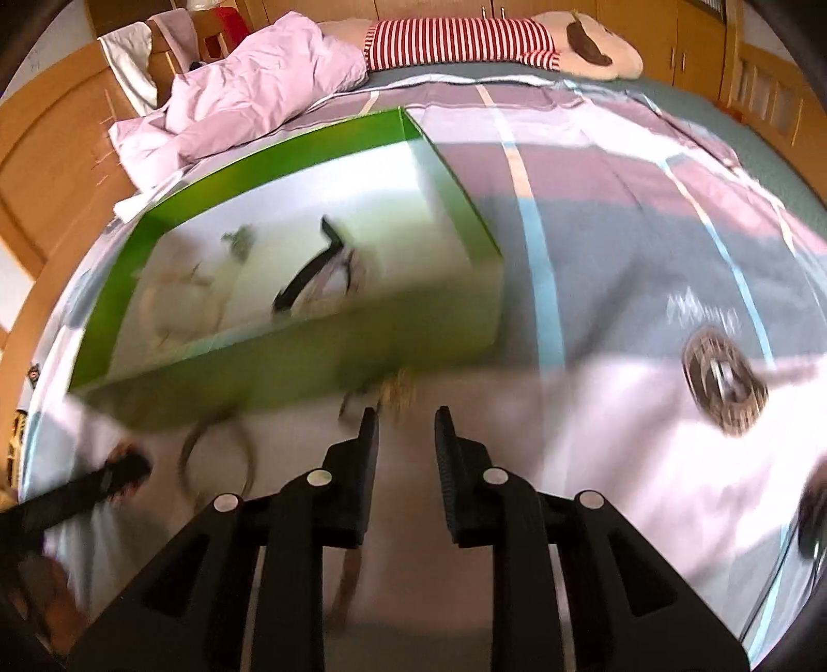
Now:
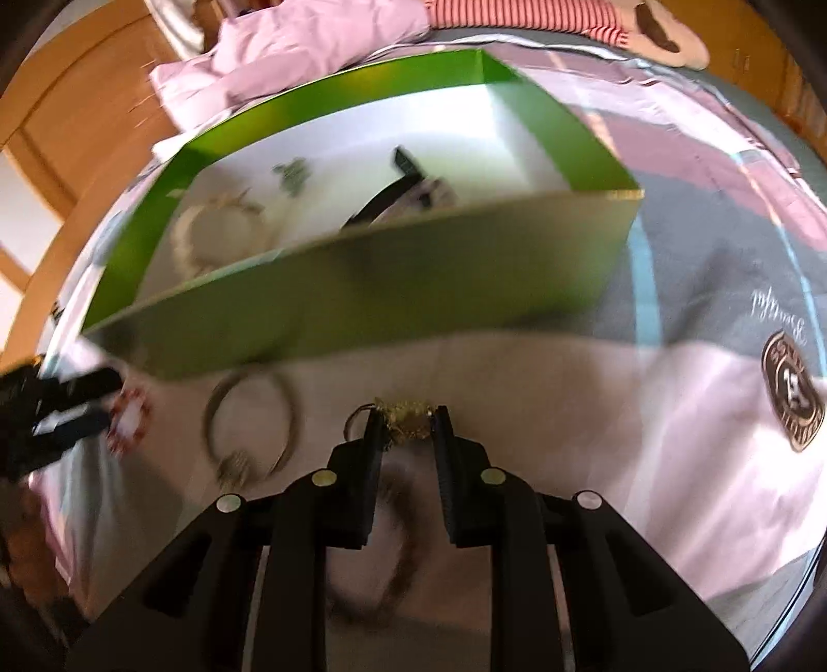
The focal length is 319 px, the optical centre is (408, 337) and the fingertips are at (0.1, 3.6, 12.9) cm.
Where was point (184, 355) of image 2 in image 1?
[157, 412]
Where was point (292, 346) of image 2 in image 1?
[247, 402]
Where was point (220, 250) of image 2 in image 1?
[180, 317]
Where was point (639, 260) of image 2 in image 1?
[542, 290]
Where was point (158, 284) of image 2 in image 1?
[130, 351]
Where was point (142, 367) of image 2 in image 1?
[122, 421]
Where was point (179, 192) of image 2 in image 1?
[143, 258]
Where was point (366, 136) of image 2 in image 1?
[304, 200]
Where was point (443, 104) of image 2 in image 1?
[372, 162]
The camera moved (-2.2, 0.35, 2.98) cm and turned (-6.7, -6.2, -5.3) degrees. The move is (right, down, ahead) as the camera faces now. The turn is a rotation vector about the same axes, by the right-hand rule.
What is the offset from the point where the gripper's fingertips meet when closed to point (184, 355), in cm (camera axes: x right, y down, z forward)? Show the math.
Same point in image 1: (157, 412)
Lens distortion: too large to triangulate
Depth: about 13.6 cm
Right of the camera: about -11.6 cm
Down from the camera: about 1.0 cm
From the fingertips = (right, down, depth) - fingertips = (-11.6, 1.0, 13.6) - (0.1, 3.6, 12.9) = (-11.7, -2.6, 0.7) cm
Would closing now pinch that exact spot? no
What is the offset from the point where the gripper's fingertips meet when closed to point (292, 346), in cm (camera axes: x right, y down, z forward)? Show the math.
Same point in image 1: (247, 402)
Lens distortion: too large to triangulate
Depth: about 13.6 cm
Right of the camera: about -5.2 cm
Down from the camera: about 0.4 cm
From the fingertips = (right, down, depth) - fingertips = (-5.2, 0.4, 13.6) - (0.1, 3.6, 12.9) = (-5.3, -3.2, 0.7) cm
Would closing now pinch that exact spot? no
